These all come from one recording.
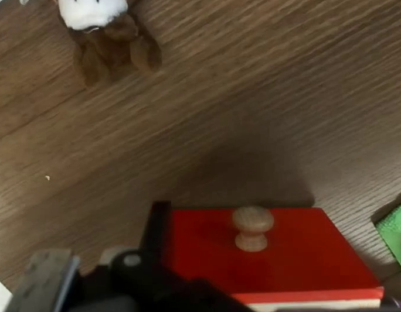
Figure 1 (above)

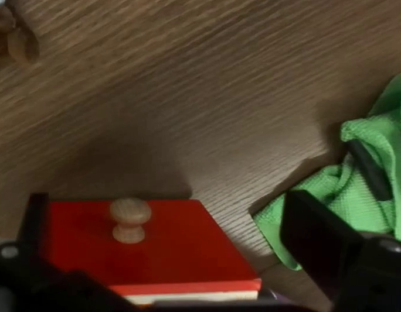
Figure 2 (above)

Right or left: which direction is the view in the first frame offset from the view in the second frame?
left

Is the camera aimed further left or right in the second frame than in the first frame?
right

